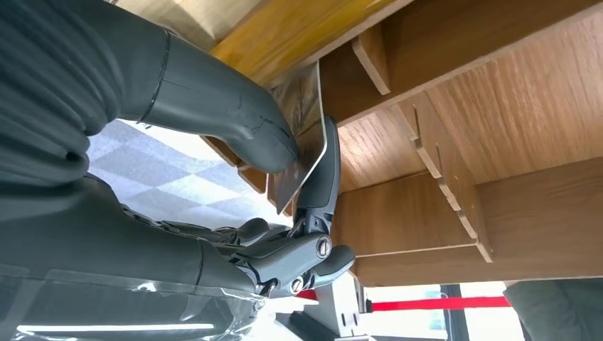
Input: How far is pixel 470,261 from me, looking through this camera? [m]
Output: 0.225m
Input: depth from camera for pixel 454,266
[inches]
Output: 9.1in
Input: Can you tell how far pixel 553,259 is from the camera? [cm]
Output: 19.6cm
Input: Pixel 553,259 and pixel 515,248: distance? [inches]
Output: 0.8in
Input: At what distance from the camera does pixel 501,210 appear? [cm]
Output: 22.3cm
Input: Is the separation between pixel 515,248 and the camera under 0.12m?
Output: No
